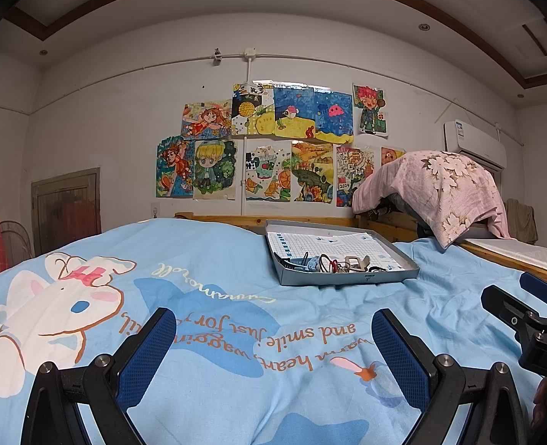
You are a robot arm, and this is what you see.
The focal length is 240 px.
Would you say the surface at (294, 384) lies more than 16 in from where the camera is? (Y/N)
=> N
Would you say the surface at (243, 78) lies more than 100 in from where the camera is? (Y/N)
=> N
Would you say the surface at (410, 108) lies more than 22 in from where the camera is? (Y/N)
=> Y
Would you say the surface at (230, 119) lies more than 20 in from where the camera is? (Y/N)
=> Y
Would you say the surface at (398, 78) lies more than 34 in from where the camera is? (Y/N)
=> Y
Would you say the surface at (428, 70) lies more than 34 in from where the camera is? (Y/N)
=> Y
